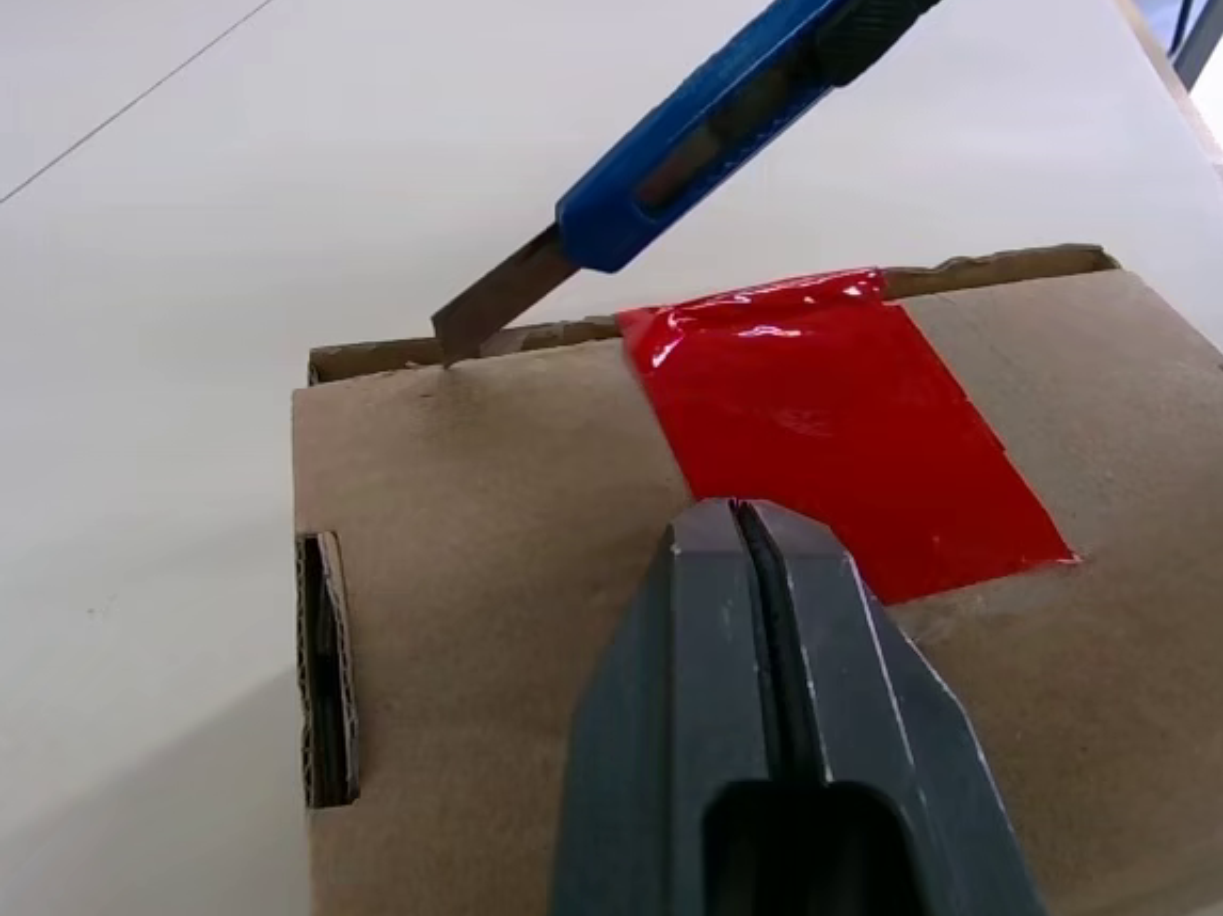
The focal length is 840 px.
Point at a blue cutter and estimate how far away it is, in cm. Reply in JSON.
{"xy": [837, 20], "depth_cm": 10.0}
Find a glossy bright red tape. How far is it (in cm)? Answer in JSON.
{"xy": [799, 393], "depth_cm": 13.0}
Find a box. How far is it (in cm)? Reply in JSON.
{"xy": [1164, 688], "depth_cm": 10.0}
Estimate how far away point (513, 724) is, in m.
0.090
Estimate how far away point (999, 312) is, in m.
0.146
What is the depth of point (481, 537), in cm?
10.9
